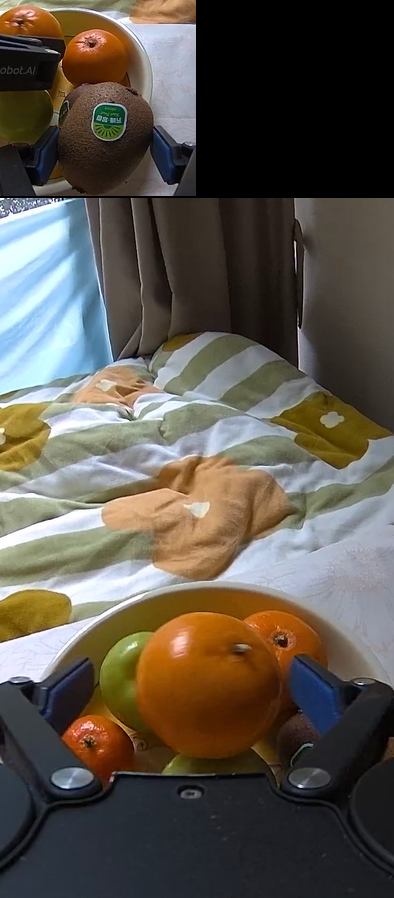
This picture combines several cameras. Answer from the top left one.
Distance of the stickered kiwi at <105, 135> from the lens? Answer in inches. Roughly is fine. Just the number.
5
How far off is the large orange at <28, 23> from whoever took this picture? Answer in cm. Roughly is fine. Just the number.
20
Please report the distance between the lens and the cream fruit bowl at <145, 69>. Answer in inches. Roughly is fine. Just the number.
9
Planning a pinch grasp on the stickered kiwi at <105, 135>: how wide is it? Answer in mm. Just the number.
41
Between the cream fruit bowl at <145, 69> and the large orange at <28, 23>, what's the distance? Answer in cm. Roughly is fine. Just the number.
10
